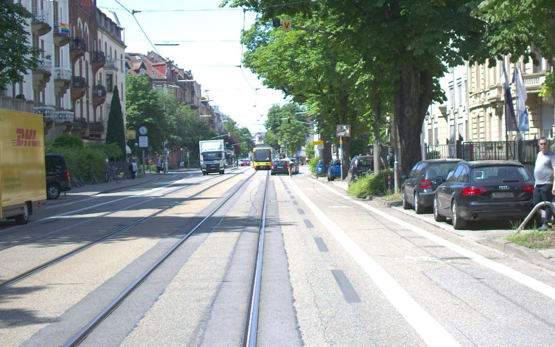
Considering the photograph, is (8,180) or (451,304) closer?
(451,304)

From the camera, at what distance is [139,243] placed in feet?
62.2

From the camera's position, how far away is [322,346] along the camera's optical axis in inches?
334

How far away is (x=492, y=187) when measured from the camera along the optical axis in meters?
21.5

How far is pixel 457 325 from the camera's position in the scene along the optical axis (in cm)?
956

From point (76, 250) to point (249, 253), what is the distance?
310cm

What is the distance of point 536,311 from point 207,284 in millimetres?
4062

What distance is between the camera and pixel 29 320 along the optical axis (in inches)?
399

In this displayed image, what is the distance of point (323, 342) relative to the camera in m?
8.73

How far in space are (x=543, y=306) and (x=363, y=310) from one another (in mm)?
1895

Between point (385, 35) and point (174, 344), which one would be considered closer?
point (174, 344)

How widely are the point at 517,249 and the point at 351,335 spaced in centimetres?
846

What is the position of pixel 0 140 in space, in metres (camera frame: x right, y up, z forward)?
(-6.26, 0.74, 24.15)

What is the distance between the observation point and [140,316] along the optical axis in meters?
10.3

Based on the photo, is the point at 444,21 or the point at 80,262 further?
the point at 444,21

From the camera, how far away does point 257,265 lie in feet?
49.3

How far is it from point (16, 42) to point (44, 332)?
87.4ft

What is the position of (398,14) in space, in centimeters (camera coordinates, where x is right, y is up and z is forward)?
(393, 512, 3463)

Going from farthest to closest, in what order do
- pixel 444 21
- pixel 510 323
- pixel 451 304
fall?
pixel 444 21, pixel 451 304, pixel 510 323

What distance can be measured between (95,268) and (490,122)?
61.0 meters

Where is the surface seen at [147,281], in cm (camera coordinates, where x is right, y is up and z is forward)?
(-161, -132, 1323)

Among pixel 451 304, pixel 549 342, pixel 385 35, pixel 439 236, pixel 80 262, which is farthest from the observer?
pixel 385 35

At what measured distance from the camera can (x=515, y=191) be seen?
70.2ft
